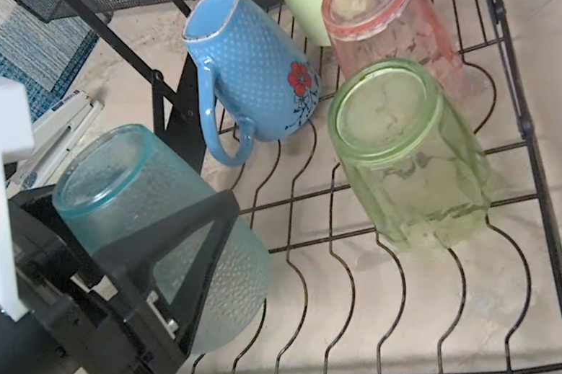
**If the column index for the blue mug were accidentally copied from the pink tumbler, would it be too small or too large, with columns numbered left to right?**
too large

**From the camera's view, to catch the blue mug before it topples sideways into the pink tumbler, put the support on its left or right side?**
right

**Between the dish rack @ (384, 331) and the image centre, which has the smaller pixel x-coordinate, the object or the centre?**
the centre

